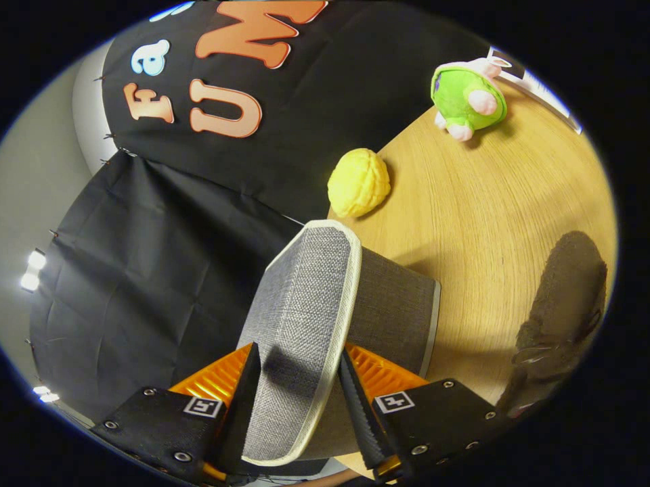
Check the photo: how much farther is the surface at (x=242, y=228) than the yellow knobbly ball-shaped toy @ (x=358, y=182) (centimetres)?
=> About 49.9 cm.
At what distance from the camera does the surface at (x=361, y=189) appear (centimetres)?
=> About 40.2 cm.
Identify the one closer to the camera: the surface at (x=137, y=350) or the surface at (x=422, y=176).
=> The surface at (x=422, y=176).
